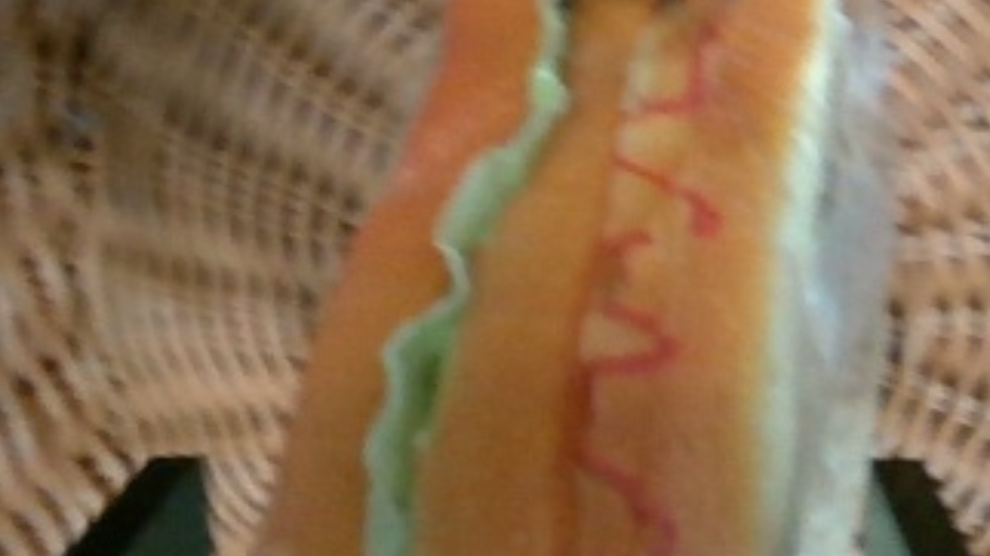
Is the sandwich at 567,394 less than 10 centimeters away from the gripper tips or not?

yes

